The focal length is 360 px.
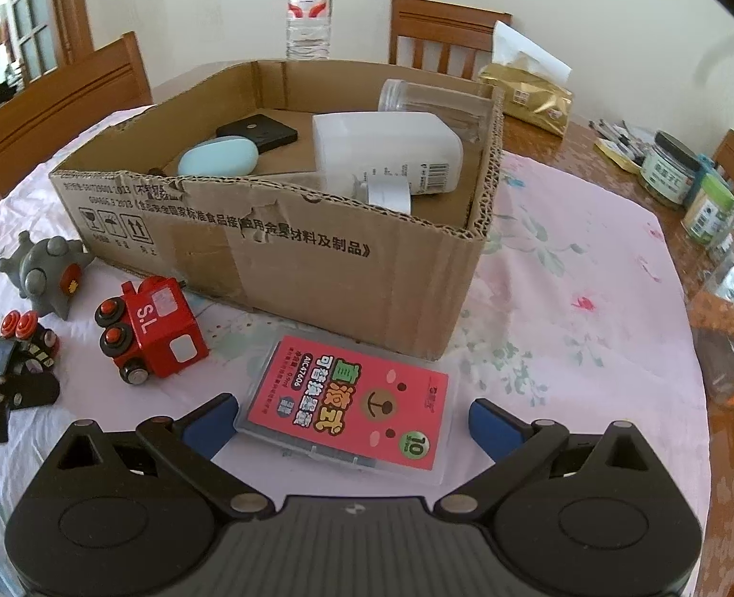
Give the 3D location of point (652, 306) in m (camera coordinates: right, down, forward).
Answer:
(0.209, 0.002, 0.198)

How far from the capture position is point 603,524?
41mm

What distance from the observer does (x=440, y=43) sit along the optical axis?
3.034 feet

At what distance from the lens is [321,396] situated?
14.1cm

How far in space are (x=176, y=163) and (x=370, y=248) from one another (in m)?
0.226

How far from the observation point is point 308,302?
0.502 feet

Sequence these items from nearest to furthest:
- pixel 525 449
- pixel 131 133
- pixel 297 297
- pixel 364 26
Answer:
1. pixel 525 449
2. pixel 297 297
3. pixel 131 133
4. pixel 364 26

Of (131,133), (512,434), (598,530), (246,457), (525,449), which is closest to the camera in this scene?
(598,530)

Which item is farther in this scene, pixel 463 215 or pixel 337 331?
pixel 463 215

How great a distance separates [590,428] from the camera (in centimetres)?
14.3

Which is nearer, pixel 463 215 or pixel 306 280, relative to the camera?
pixel 306 280

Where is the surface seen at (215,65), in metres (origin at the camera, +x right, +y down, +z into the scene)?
(-0.307, -0.488, 0.572)

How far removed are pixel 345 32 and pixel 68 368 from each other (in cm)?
130.7

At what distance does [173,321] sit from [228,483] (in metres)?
0.104

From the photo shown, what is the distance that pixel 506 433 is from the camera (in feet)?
0.332

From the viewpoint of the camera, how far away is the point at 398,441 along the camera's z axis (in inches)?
5.16

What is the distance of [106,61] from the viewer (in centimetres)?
41.3

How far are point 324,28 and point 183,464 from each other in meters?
0.531

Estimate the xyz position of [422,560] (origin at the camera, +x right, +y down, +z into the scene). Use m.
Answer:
(0.008, 0.038, 0.041)

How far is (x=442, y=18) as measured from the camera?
84.9cm

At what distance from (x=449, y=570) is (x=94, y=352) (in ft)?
0.667

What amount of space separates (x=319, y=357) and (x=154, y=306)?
0.082m
